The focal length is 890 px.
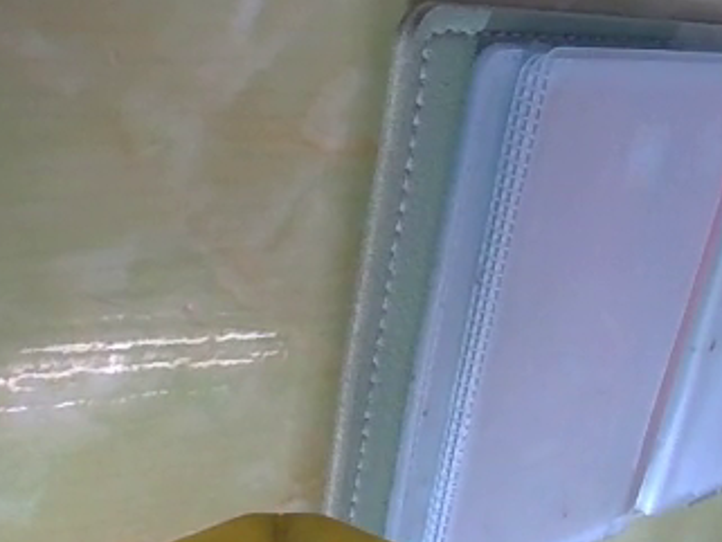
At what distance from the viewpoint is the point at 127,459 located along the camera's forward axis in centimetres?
12.0

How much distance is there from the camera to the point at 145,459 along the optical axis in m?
0.121

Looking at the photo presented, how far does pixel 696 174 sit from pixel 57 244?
4.12 inches

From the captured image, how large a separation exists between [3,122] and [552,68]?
7.3cm

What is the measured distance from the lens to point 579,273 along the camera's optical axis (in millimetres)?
144

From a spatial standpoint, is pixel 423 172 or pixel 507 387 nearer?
pixel 423 172

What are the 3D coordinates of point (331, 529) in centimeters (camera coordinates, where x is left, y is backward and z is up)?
(0.3, -8.7, -2.5)

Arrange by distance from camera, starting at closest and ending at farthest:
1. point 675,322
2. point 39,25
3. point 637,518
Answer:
1. point 39,25
2. point 675,322
3. point 637,518

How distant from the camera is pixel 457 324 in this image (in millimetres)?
134

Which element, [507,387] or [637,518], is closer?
[507,387]

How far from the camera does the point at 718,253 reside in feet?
0.544

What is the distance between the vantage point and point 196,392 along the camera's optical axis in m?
0.122

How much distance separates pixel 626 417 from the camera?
16.9 centimetres

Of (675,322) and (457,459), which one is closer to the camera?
(457,459)

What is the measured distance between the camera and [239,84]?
10.8 cm

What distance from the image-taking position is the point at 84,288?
0.106 m

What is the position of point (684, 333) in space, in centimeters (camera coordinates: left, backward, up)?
(-5.9, -17.0, -1.1)

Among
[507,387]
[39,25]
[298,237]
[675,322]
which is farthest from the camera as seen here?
[675,322]

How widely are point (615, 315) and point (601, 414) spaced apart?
2.1 cm

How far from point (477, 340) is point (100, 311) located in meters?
0.058

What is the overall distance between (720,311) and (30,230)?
5.17 inches

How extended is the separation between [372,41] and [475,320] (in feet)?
0.147

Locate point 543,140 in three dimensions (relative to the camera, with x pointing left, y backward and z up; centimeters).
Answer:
(-2.5, -12.7, 1.9)
